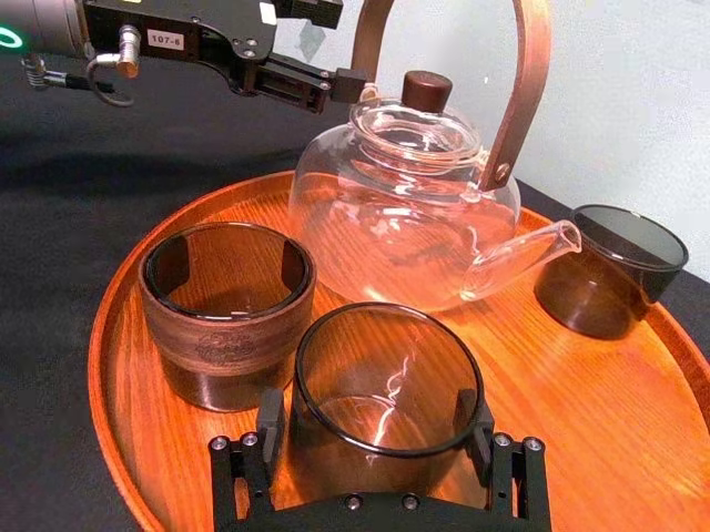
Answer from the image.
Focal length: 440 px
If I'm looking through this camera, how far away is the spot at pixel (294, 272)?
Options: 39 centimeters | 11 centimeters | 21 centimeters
21 centimeters
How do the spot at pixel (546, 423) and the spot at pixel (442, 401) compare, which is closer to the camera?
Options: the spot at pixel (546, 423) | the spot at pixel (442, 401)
the spot at pixel (442, 401)
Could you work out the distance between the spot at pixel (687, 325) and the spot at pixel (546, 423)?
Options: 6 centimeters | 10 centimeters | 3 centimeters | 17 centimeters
17 centimeters
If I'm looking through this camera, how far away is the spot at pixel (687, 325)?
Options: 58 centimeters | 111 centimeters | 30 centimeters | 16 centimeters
30 centimeters
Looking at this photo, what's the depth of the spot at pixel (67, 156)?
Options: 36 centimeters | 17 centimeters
36 centimeters
